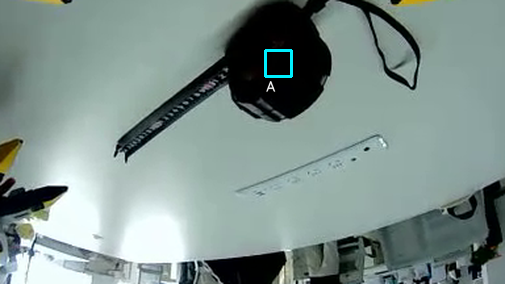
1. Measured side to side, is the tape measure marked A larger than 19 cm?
no
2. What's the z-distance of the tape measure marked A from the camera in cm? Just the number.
18.6
